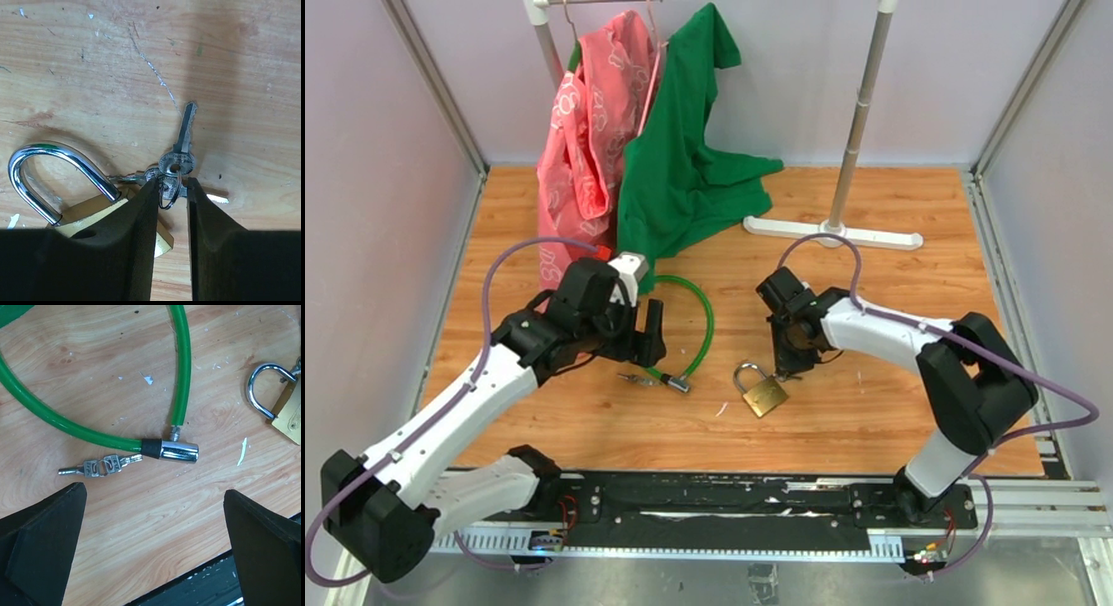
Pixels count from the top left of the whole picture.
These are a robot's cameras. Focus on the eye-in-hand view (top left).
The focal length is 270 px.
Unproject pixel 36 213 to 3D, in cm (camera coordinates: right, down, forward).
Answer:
(-7.7, 4.3, 19.4)

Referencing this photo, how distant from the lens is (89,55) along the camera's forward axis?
123 millimetres

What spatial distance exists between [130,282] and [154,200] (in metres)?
0.051

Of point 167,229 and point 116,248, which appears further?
point 167,229

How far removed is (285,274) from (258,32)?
100 millimetres

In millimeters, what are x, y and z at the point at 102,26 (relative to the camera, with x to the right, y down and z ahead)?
(-20, -51, 115)

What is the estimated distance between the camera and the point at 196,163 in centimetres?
14.4

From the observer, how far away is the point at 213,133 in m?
0.132

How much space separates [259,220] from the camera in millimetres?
160

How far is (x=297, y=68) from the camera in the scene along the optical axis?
107mm

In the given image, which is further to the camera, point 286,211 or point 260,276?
point 286,211

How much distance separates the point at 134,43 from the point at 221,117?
0.051m

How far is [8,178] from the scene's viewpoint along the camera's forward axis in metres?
0.179

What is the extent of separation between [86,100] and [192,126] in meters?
0.054

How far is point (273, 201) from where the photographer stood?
0.489 ft

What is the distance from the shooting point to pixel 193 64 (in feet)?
0.379

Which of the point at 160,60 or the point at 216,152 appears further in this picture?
the point at 216,152
